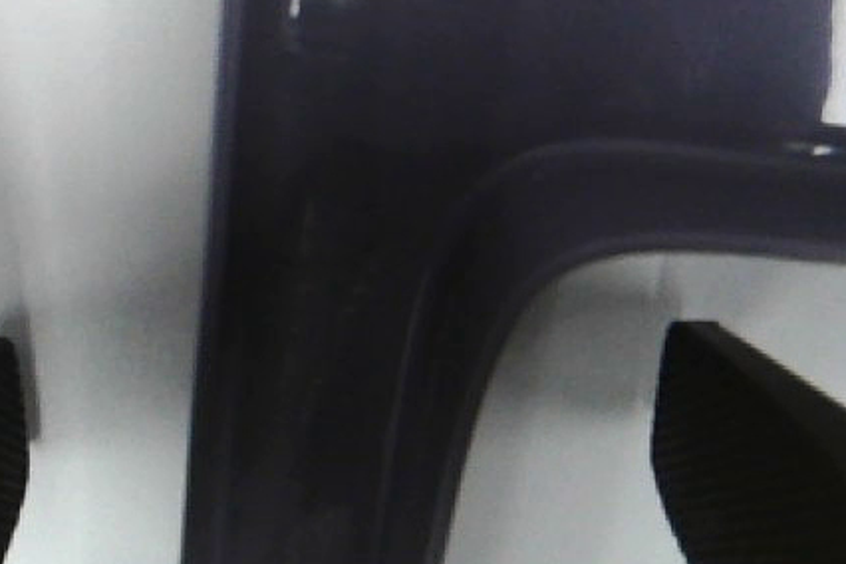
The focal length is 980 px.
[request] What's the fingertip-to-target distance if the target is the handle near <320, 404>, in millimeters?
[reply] Approx. 3 millimeters.
